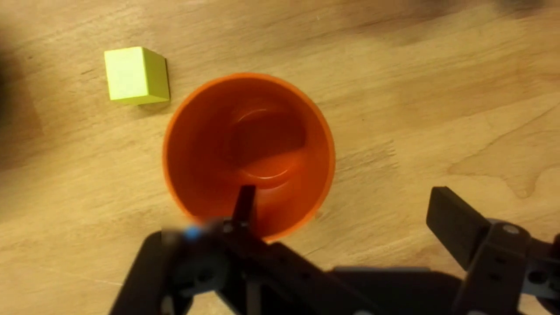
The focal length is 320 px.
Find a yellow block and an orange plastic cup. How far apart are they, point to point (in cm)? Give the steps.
Yellow block: pixel (134, 66), depth ≈ 22.3 cm
Orange plastic cup: pixel (250, 137), depth ≈ 22.0 cm
Gap in the image plane ≈ 9.4 cm
Depth gap = 22.3 - 22.0 = 0.3 cm
Straight-line distance = √(gap in the image plane² + depth gap²) = √(9.4² + 0.3²) = 9.4 cm
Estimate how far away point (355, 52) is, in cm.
24.5
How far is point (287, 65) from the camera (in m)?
0.247
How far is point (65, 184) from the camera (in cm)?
25.8
